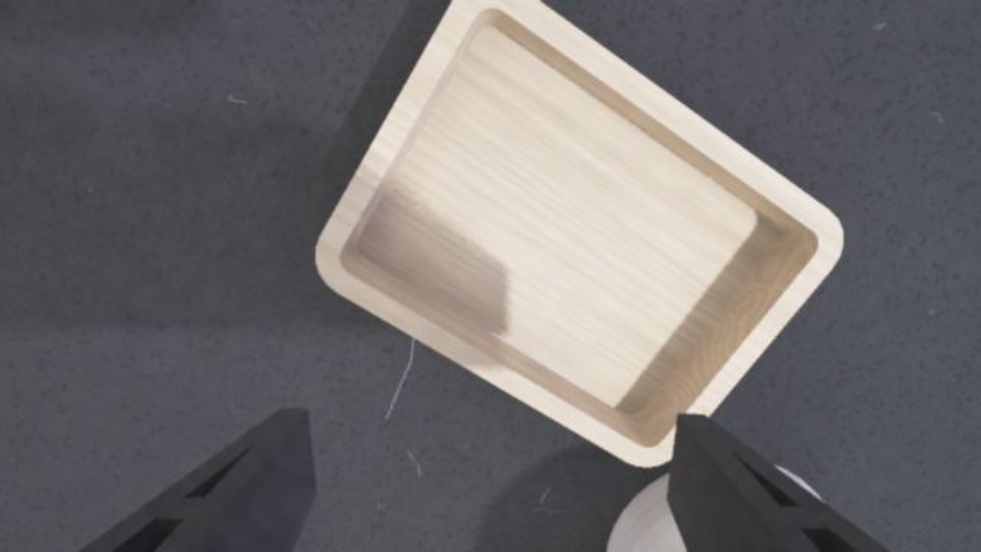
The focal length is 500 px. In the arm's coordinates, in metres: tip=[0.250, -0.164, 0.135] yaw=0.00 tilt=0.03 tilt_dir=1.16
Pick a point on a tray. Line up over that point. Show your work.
Tray: pixel (572, 230)
Where the gripper would land: (490, 357)
Error right in the picture ≈ 0.023 m
Error up in the picture ≈ 0.031 m
Picture right, in the arm's axes = (cos(yaw), sin(yaw)) = (cos(0.00), sin(0.00)) = (1.000, 0.000)
Picture up, in the arm's axes = (-sin(yaw), cos(yaw)) = (0.000, 1.000)
Move = error right * picture right + error up * picture up = 0.023 * (1.000, 0.000) + 0.031 * (0.000, 1.000) = (0.023, 0.031) m
Goal = tip + move = (0.250, -0.164) + (0.023, 0.031) = (0.273, -0.133) m
Distance to move = sqrt(0.023^2 + 0.031^2) = 0.039 m
Lined up before the move (within 0.02 m)? 0.039 >= 0.02, so no
